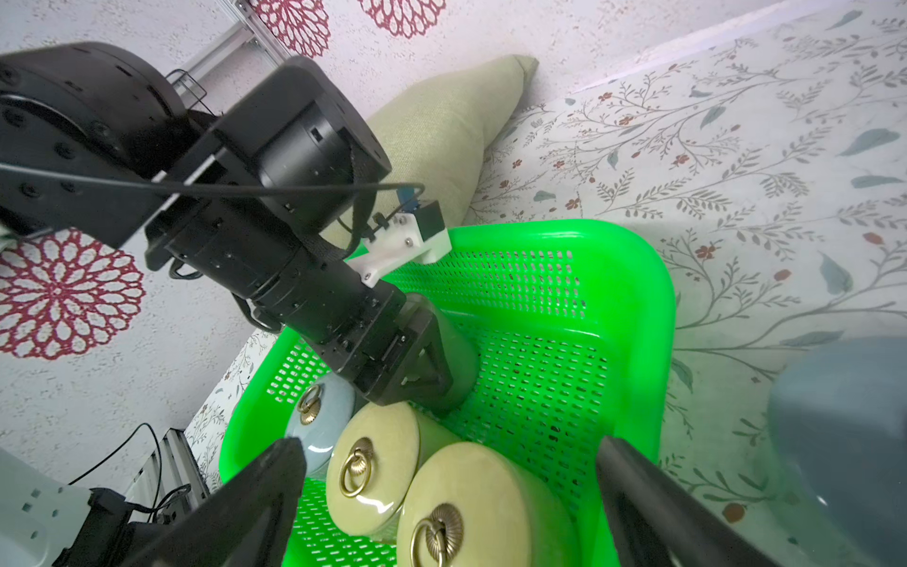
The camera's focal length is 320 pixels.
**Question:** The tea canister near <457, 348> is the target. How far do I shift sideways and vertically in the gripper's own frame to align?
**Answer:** right by 5 mm, down by 91 mm

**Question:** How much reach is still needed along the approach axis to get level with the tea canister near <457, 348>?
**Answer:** about 165 mm

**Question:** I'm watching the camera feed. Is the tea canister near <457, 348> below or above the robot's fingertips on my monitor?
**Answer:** above

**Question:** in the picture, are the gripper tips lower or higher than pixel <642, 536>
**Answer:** higher

